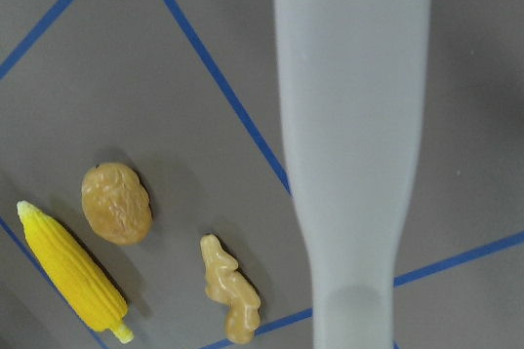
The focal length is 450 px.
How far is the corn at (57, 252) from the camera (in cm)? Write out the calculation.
Actual size ≈ 21.3 cm
Opposite edges: (19, 202), (127, 341)
Size in pixels = √((127 − 19)² + (341 − 202)²) = 176 px
Distance = focal length × actual size ÷ size in pixels = 450 × 21.3 ÷ 176 = 54.5 cm
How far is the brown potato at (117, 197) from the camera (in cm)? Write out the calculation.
Actual size ≈ 8.6 cm
Opposite edges: (117, 163), (117, 244)
Size in pixels = 244 − 163 = 81 px
Distance = focal length × actual size ÷ size in pixels = 450 × 8.6 ÷ 81 = 47.8 cm
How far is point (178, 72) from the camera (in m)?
0.422
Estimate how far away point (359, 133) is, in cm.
11.7
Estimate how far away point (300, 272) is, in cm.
47.9
